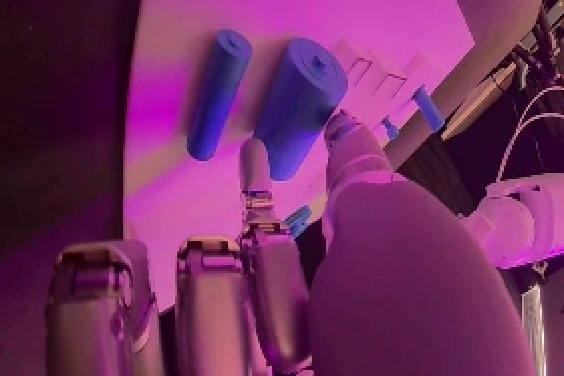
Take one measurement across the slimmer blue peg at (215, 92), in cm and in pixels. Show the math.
Real span: about 4.8 cm
Endpoints: (192, 155), (237, 34)
Span in pixels = sqrt((237 - 192)^2 + (155 - 34)^2) = 129 px
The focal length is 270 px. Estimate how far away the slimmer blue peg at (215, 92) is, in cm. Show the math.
Depth = focal length * real span / span in pixels = 270 * 4.8 / 129 = 10.0 cm
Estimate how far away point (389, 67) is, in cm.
17.2
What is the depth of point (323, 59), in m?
0.12
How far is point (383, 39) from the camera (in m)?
0.17
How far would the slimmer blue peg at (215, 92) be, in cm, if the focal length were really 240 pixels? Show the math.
Depth = focal length * real span / span in pixels = 240 * 4.8 / 129 = 8.9 cm
